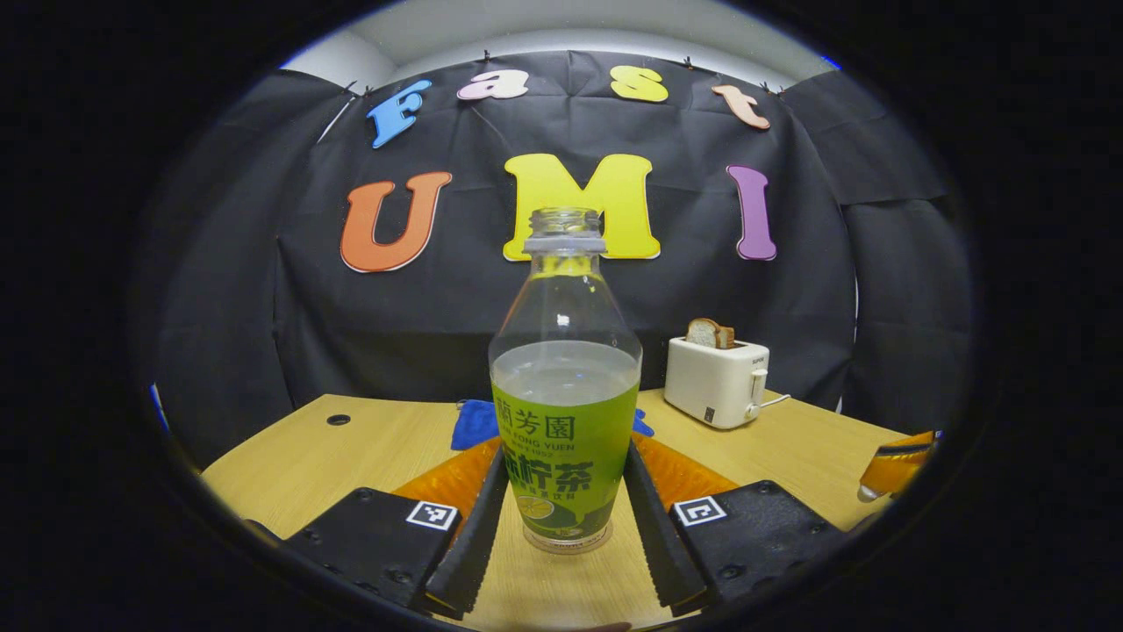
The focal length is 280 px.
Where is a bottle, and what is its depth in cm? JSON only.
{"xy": [563, 352], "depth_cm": 8.8}
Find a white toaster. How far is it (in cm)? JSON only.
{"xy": [715, 376], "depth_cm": 40.4}
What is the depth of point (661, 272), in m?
0.56
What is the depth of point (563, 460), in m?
0.09
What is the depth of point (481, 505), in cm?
7.5
